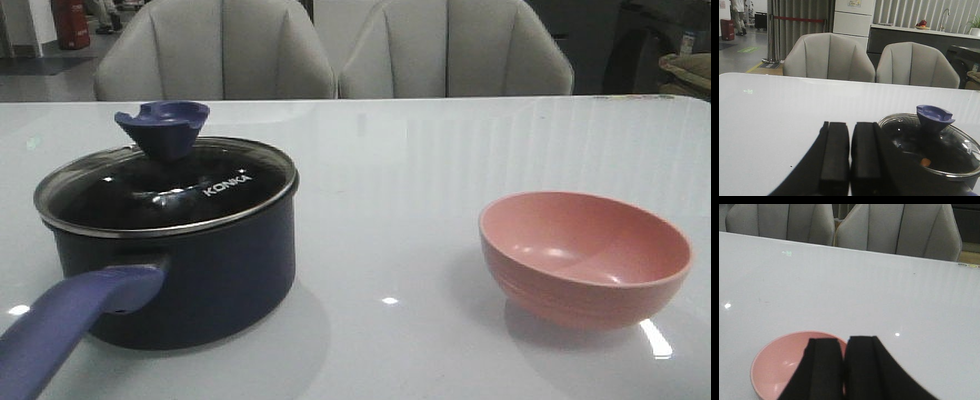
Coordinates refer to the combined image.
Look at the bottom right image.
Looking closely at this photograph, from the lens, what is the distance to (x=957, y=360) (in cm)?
44.2

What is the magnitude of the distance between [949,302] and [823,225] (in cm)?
52.2

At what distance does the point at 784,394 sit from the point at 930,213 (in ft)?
2.987

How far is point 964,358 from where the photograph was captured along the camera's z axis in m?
0.447

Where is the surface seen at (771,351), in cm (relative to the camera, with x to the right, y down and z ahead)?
(-10.4, 6.5, 35.8)

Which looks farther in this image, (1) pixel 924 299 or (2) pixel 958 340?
(1) pixel 924 299

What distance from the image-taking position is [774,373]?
0.354m

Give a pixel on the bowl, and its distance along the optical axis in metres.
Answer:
(781, 364), 0.364 metres

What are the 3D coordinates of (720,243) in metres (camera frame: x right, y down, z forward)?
(-0.454, -0.205, 0.923)

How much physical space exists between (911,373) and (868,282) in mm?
291

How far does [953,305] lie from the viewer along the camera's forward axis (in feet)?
1.910

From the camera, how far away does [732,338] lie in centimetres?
46.1

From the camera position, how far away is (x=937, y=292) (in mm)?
630

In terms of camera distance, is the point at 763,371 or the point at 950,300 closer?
the point at 763,371

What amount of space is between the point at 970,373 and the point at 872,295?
25.5 cm

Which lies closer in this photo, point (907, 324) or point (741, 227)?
point (907, 324)

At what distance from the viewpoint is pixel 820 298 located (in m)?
0.580

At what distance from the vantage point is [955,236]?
83.7cm
